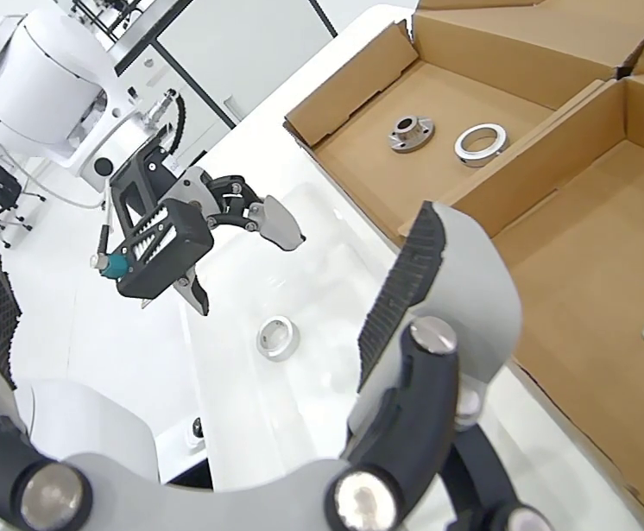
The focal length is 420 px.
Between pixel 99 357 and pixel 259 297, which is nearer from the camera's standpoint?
pixel 259 297

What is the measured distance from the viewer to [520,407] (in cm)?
34.7

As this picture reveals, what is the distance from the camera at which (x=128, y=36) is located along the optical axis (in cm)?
97.8

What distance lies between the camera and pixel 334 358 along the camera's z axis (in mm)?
441

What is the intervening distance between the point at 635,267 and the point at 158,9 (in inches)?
42.39

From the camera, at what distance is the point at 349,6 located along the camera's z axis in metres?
2.345

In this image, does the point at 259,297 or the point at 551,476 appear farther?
the point at 259,297

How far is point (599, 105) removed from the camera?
14.90 inches

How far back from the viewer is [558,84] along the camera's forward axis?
44.1 cm

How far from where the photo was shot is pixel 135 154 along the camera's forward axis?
280 millimetres

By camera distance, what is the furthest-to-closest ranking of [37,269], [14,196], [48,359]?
[14,196], [37,269], [48,359]

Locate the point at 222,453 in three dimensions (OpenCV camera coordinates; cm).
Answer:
(-10.8, 20.0, 44.6)

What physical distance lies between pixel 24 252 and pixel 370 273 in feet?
13.801

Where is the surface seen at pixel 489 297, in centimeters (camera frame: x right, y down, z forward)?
(3.2, 0.6, 9.3)

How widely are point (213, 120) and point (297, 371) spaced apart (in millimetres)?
823

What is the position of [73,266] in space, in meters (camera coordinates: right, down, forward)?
(-1.778, 0.036, 2.678)

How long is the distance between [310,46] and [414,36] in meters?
0.542

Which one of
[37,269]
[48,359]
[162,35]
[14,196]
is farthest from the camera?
[14,196]

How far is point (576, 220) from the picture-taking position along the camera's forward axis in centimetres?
40.0

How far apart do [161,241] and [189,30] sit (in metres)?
0.887

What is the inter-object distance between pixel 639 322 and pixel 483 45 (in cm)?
33.5

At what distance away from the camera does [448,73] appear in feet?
1.898
